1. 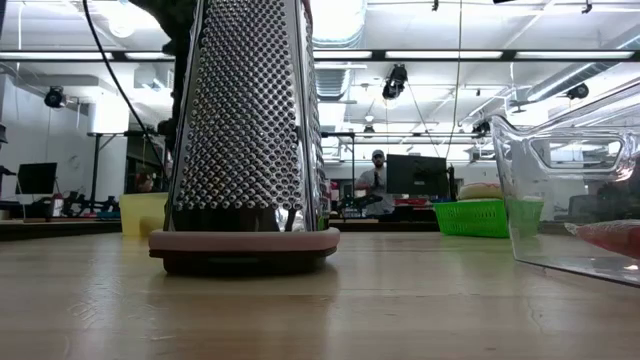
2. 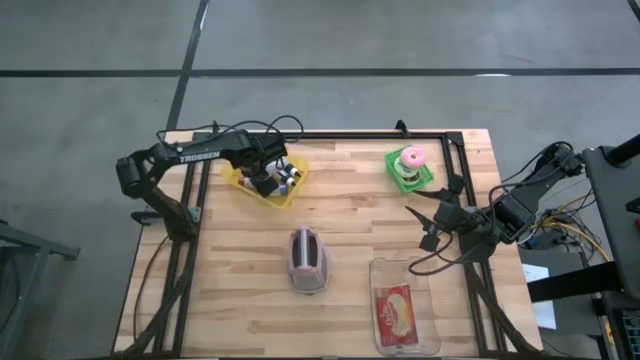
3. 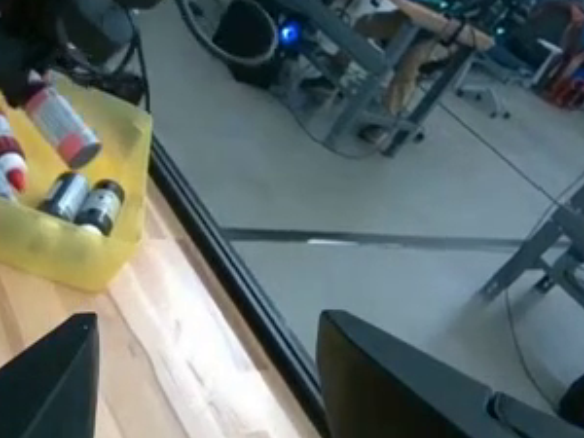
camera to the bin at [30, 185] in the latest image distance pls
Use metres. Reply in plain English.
Approximately 0.58 metres.
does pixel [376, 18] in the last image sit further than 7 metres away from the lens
No.
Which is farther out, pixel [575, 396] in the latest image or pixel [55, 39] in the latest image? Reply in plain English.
It would be pixel [575, 396] in the latest image.
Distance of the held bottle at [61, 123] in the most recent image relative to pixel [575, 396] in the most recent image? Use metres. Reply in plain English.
It comes to 2.54 metres.
